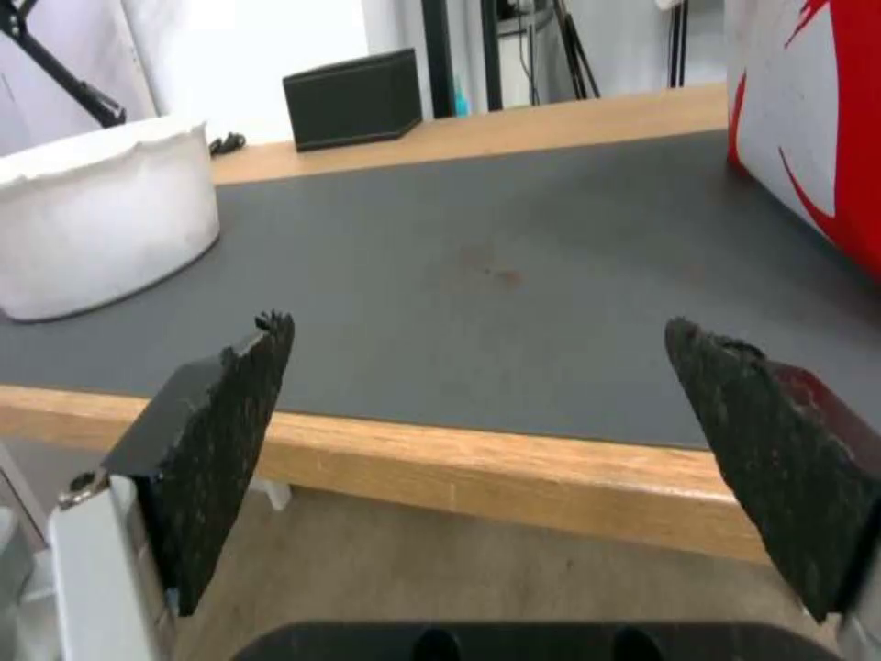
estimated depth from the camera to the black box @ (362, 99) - 0.733 metres
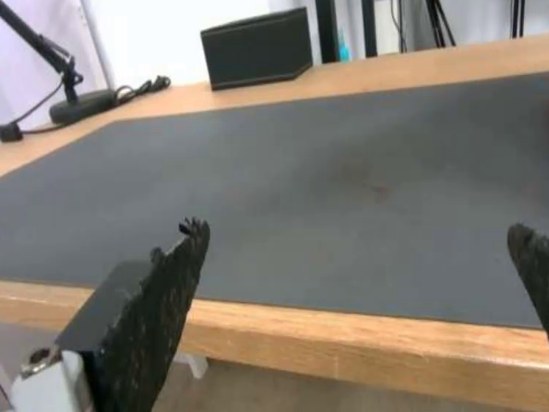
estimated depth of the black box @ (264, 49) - 0.733 metres
